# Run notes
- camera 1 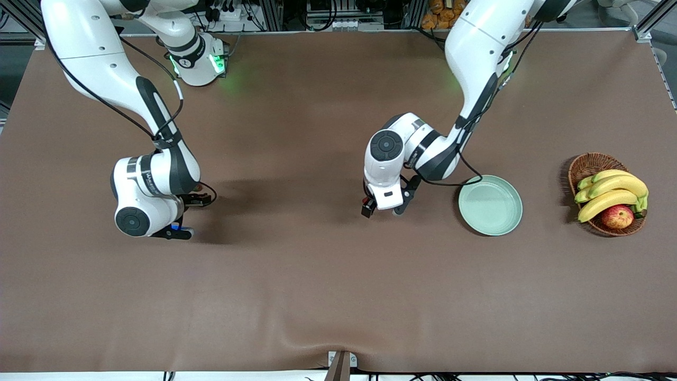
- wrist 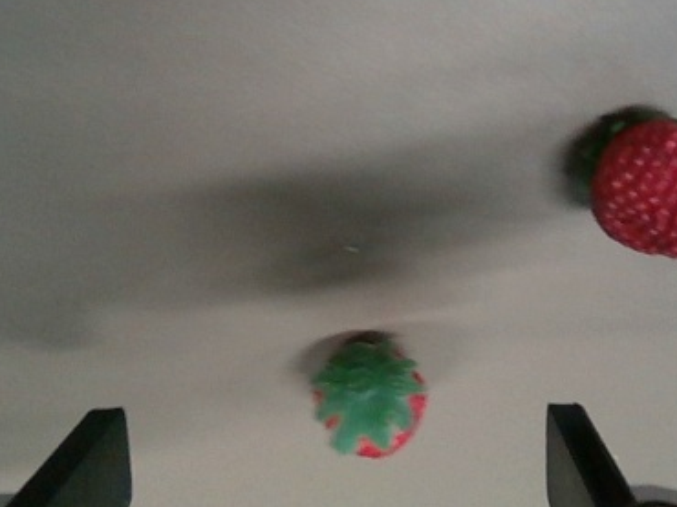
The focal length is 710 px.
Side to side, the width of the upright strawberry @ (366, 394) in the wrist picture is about 30 mm.
